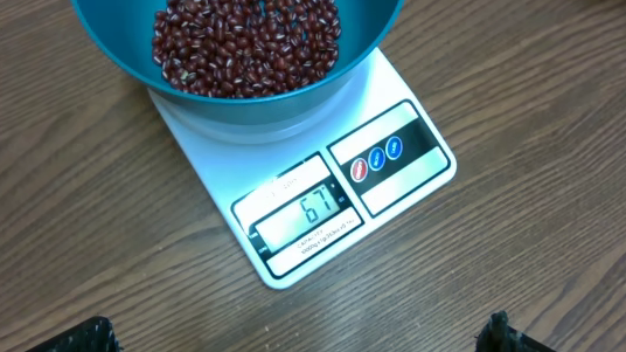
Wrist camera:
Operator: How wide must the gripper open to fit around the display at (x=313, y=208) in millimeters?
Robot: 21 mm.
Operator: Length of the display at (x=313, y=208) in millimeters?
Robot: 50 mm.
